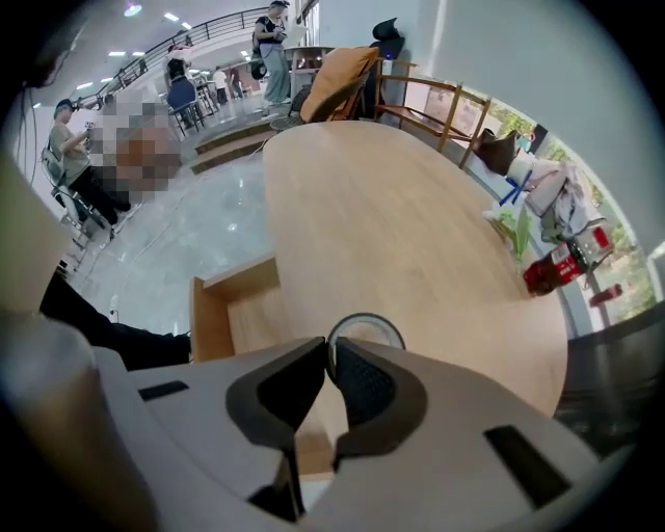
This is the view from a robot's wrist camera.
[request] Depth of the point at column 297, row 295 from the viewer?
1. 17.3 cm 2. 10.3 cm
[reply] 1
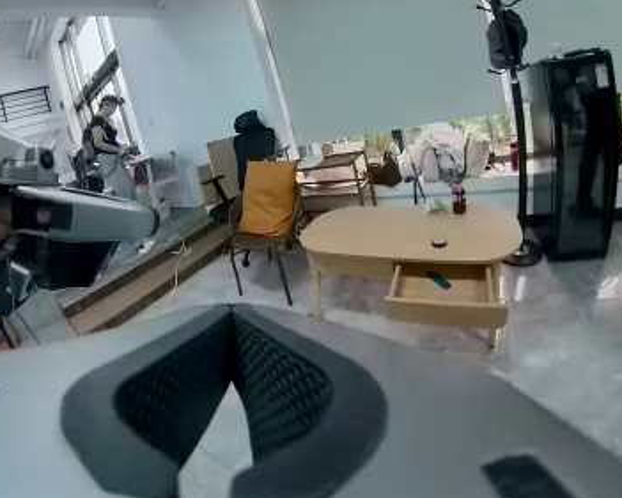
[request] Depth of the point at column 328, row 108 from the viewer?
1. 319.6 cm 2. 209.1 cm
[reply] 2
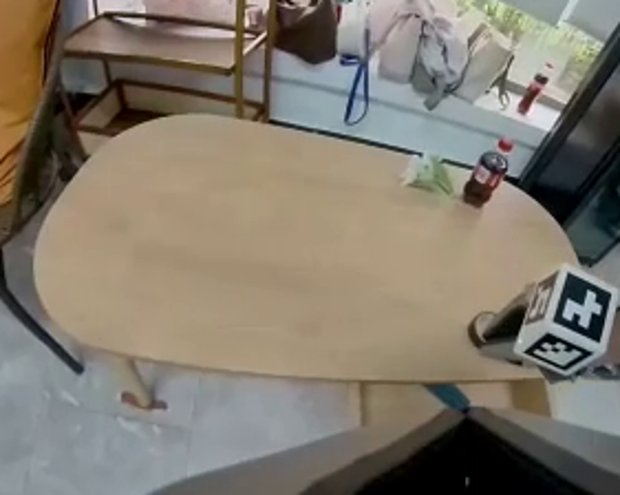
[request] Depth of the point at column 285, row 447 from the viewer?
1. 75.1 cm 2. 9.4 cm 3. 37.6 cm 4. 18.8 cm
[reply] 1
